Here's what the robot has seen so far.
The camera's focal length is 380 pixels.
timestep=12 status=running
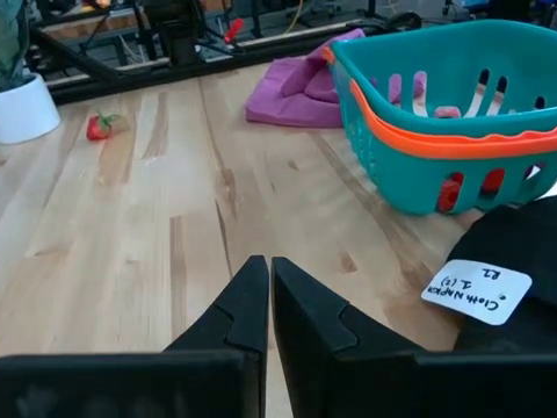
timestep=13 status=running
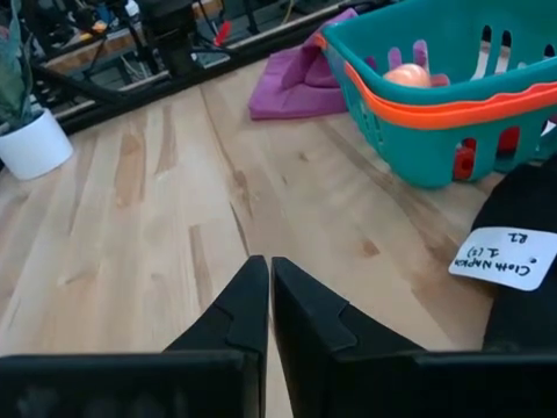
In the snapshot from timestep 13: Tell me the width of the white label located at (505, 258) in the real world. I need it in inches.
1.8 inches
